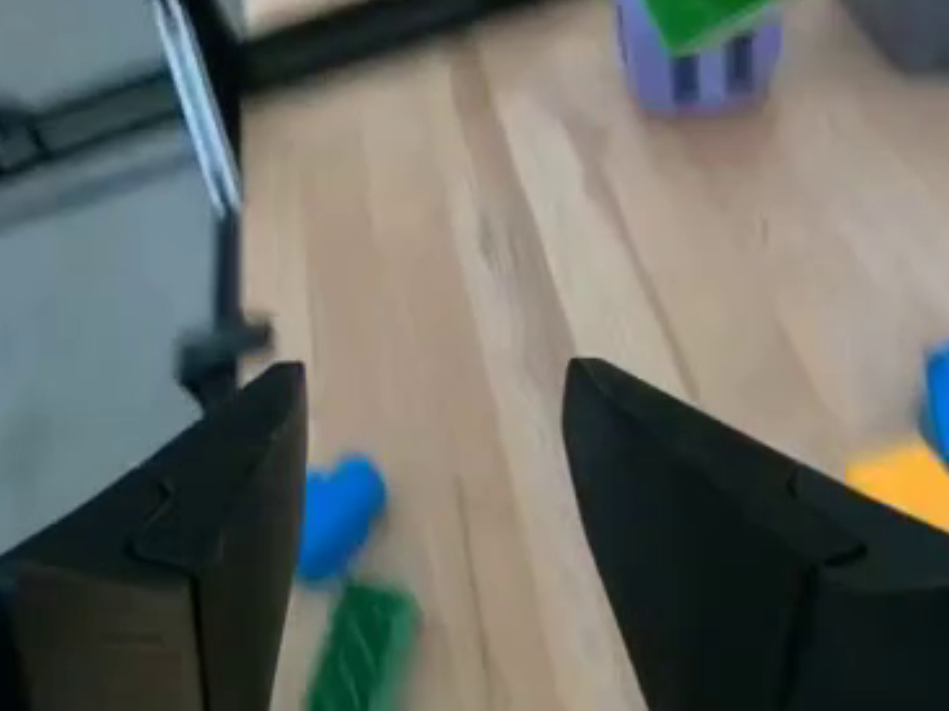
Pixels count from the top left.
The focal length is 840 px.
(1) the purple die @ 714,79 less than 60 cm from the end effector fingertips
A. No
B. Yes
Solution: B.
